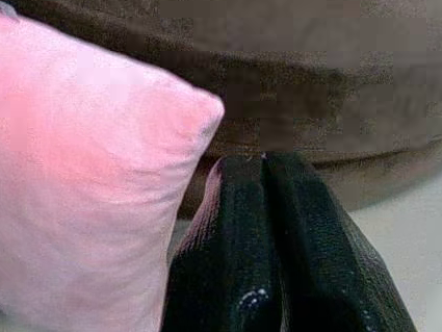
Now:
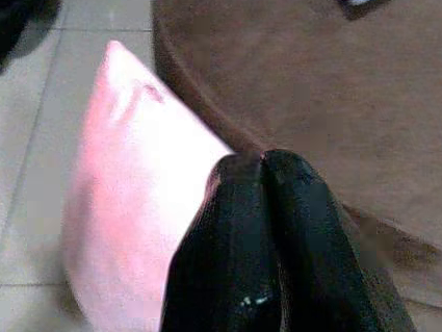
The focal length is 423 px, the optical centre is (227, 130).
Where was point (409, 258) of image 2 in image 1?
[322, 97]
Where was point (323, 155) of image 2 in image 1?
[209, 13]
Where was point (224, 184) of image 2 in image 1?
on the gripper
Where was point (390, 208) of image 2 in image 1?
[289, 44]
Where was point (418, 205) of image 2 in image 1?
[313, 31]
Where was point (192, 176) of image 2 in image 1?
[77, 75]
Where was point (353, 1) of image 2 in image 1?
out of view
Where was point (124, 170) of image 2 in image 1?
out of view
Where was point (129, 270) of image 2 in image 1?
[38, 207]
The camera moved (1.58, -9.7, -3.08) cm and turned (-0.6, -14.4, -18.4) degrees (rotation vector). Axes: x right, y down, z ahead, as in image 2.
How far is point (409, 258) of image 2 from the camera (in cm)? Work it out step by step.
In image 1: (322, 97)
Lens distortion: small
Corrected for the turn = (322, 97) rotated by (0.6, 14.4, 18.4) degrees = (448, 142)
Shift in y = 142 - 258 = -116 px
Pixels from centre = 142 - 130 = 12 px
Depth = (focal length × move down - pixels from centre × move ahead) / shift = (423 × (-9.7) - 12 × (-3.08)) / (-116) = (-4103.1 - (-36.96)) / (-116) = -4066.14 / (-116) = 35.1 cm
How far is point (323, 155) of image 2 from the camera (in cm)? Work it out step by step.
In image 1: (209, 13)
Lens distortion: small
Corrected for the turn = (209, 13) rotated by (0.6, 14.4, 18.4) degrees = (355, 22)
Shift in y = 22 - 155 = -133 px
Pixels from centre = 22 - 130 = -108 px
Depth = (focal length × move down - pixels from centre × move ahead) / shift = (423 × (-9.7) - (-108) × (-3.08)) / (-133) = (-4103.1 - 332.64) / (-133) = -4435.74 / (-133) = 33.4 cm
